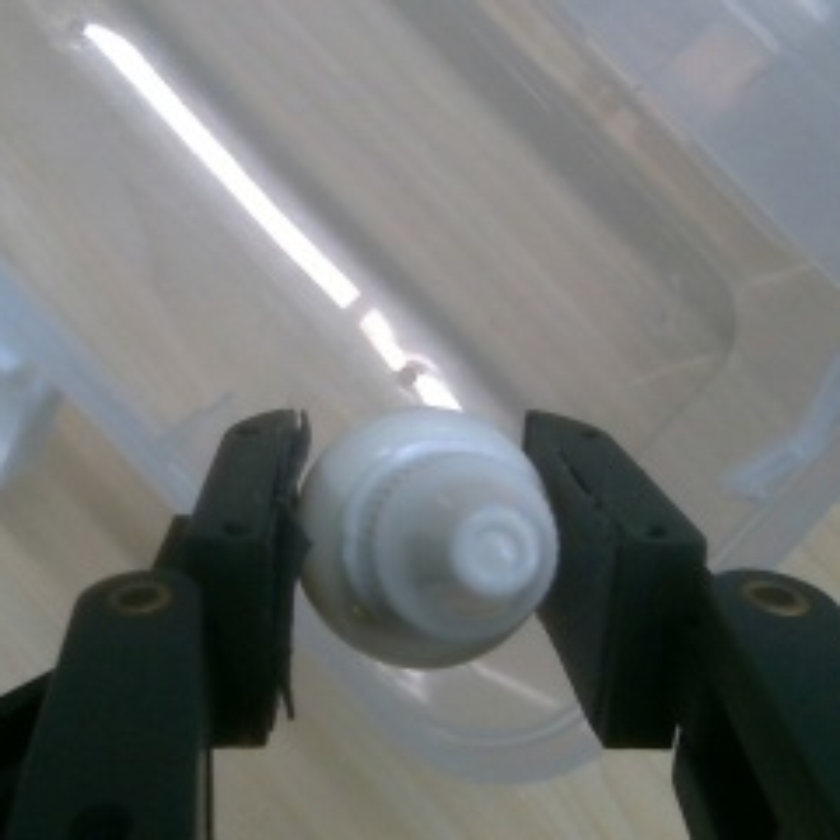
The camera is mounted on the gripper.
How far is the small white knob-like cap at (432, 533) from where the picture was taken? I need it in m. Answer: 0.074 metres
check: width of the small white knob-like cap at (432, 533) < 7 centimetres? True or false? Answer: true
